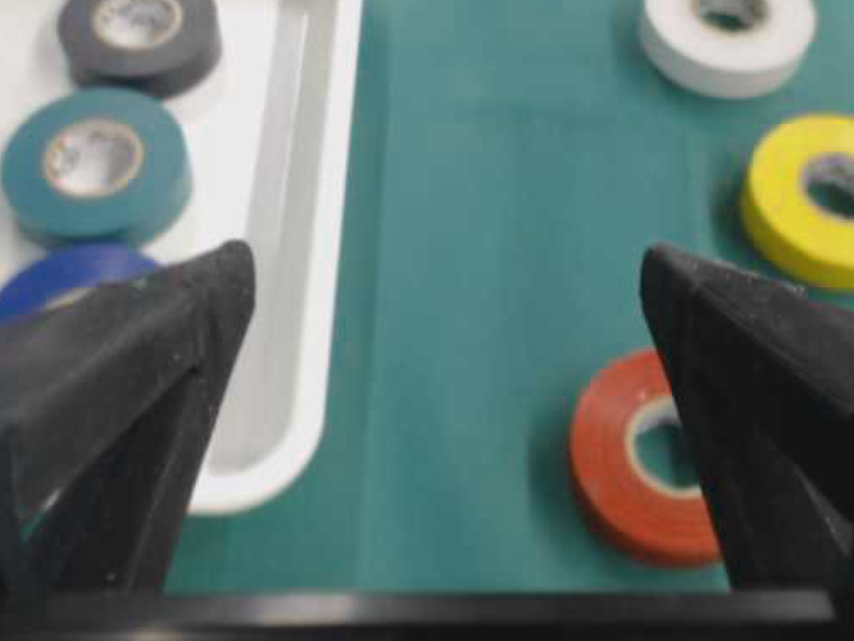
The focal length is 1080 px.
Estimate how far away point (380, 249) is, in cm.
42.5
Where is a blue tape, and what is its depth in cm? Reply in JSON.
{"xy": [89, 266], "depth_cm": 39.1}
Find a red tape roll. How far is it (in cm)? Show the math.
Pixel: (660, 522)
Edges: (602, 372), (662, 563)
Size in the image = sqrt((662 - 602)^2 + (563 - 372)^2) = 200 px
Physical size ≈ 6.7 cm
Depth = focal length * physical size / size in the image = 1080 * 6.7 / 200 = 36.2 cm
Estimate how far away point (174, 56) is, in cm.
44.8
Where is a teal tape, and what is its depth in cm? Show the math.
Pixel: (97, 165)
Edges: (2, 165), (187, 165)
Size in the image = 187 - 2 = 185 px
Physical size ≈ 7.0 cm
Depth = focal length * physical size / size in the image = 1080 * 7.0 / 185 = 40.9 cm
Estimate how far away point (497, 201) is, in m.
0.441
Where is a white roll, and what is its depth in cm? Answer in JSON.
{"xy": [728, 24], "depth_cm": 50.0}
